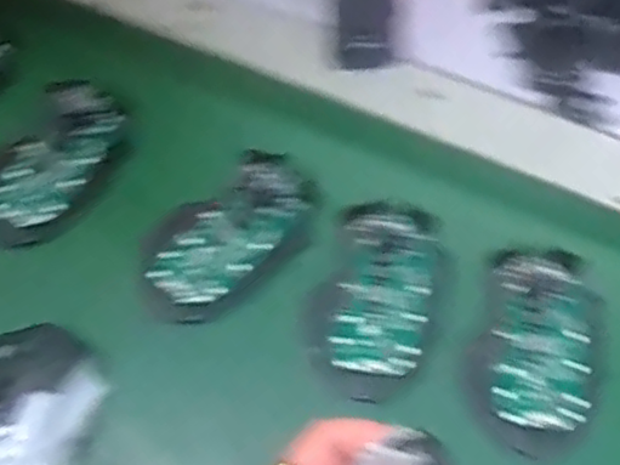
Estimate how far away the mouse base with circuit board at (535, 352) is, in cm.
43.6
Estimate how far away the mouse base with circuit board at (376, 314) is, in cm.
45.8
